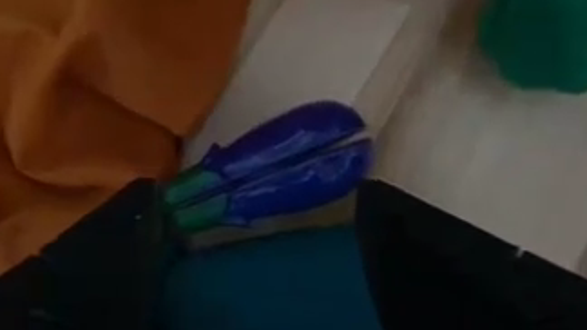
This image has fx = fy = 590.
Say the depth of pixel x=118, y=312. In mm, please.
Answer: about 75 millimeters
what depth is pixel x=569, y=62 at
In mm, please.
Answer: about 187 millimeters
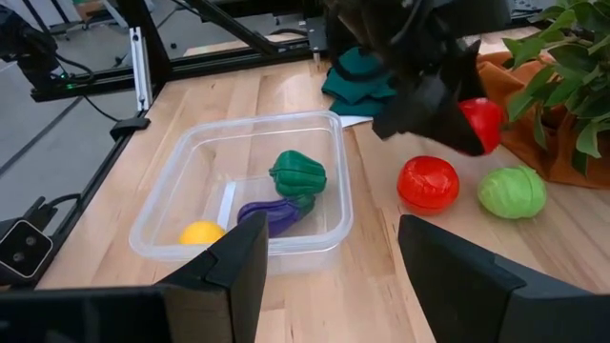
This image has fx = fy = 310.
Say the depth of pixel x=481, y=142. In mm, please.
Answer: about 281 millimeters
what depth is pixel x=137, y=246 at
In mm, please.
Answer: about 224 millimeters
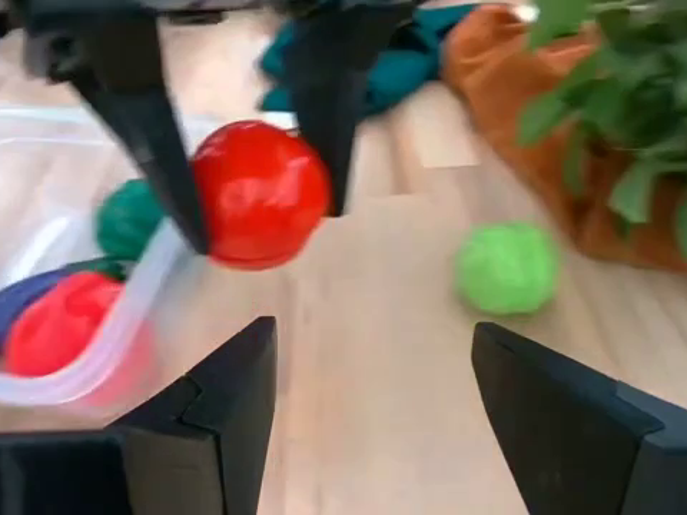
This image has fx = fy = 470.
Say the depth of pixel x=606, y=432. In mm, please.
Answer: about 68 millimeters
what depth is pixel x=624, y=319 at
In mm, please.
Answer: about 244 millimeters
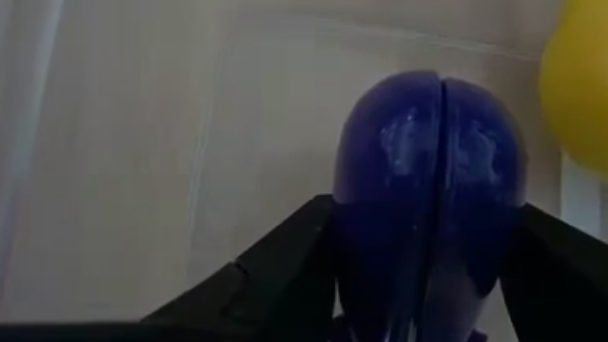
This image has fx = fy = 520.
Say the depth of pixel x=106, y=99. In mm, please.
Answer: about 140 millimeters
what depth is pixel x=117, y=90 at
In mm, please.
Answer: about 140 millimeters
